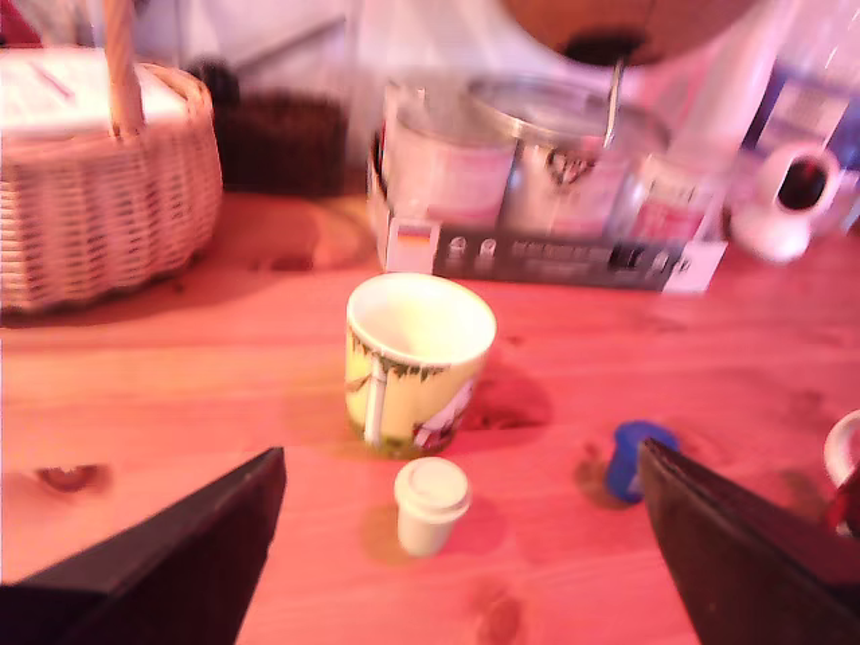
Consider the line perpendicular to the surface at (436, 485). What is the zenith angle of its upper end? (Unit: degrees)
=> Roughly 0 degrees.
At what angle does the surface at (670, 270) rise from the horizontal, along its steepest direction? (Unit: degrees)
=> Roughly 88 degrees.
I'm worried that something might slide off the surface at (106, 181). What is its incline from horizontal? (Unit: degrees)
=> Roughly 87 degrees.
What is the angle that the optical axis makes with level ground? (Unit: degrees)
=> Roughly 35 degrees.
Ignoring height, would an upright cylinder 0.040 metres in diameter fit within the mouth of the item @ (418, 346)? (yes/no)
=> Yes.
